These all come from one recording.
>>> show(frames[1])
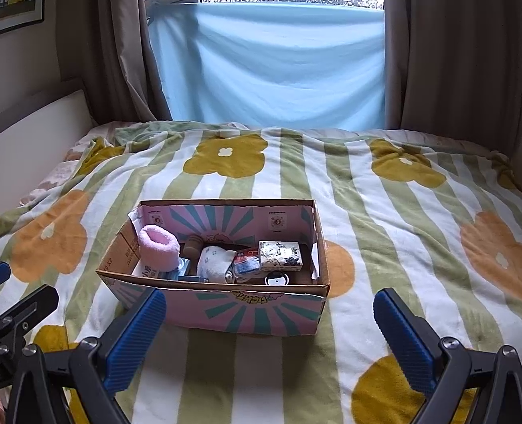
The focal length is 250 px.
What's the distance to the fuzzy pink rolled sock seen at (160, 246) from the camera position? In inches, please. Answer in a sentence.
From the viewpoint of this photo, the fuzzy pink rolled sock seen at (160, 246) is 13.6in away.
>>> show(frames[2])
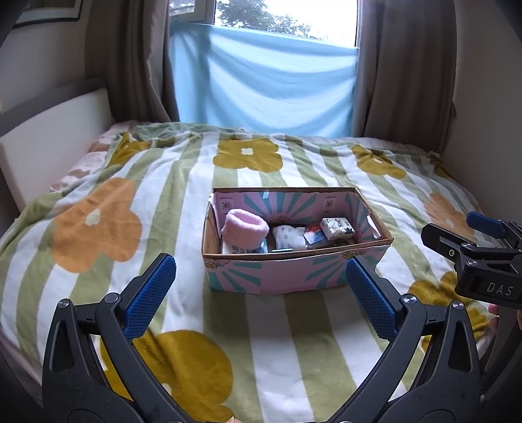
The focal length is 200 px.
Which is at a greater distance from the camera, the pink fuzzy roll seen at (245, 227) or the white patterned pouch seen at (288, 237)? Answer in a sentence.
Of the pink fuzzy roll seen at (245, 227) and the white patterned pouch seen at (288, 237), the one farther from the camera is the white patterned pouch.
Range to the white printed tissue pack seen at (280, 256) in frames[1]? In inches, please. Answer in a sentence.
Seen from the camera, the white printed tissue pack seen at (280, 256) in frames[1] lies at a depth of 14.2in.
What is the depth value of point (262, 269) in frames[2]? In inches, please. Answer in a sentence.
Seen from the camera, point (262, 269) in frames[2] lies at a depth of 11.3in.
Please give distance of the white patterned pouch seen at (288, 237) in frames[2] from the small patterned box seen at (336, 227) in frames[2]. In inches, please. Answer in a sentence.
The white patterned pouch seen at (288, 237) in frames[2] and the small patterned box seen at (336, 227) in frames[2] are 4.1in apart.
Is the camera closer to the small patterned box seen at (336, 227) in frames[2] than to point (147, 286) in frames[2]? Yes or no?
No.
